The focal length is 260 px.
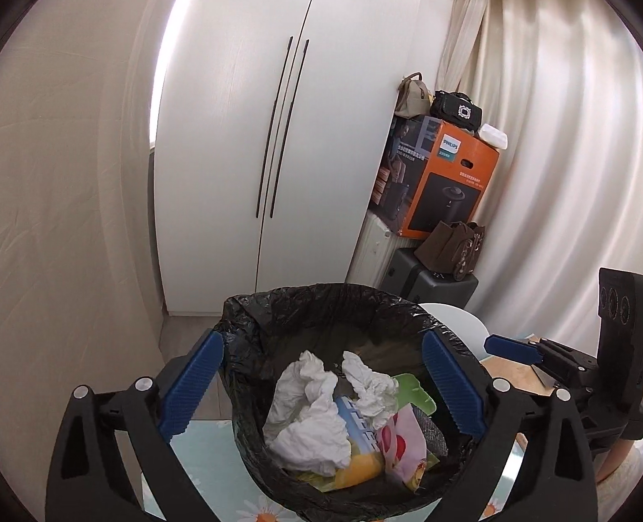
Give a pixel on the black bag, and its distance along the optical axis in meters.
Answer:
(256, 318), 0.199 meters

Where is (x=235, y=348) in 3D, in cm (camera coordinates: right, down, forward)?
(-6.3, 6.4, 17.3)

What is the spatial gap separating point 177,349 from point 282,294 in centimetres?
117.1

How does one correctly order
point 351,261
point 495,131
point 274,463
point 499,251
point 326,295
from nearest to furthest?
point 274,463, point 326,295, point 495,131, point 499,251, point 351,261

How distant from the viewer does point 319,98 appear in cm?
88.3

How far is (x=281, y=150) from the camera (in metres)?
0.964

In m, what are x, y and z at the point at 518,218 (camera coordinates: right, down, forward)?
(0.868, -0.185, 0.877)

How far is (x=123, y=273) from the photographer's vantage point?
595 mm

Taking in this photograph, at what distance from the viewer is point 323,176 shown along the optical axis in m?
1.084

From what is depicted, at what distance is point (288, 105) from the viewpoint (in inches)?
34.06

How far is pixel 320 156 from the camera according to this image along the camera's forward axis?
1030 mm

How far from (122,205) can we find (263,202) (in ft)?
1.995

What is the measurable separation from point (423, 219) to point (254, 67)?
36.68 inches

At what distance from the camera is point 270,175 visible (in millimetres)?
1012

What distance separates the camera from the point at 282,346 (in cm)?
27.3

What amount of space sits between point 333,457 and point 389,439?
50 millimetres

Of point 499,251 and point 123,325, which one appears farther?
point 499,251

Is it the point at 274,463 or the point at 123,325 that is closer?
the point at 274,463

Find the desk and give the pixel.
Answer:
[206,472]
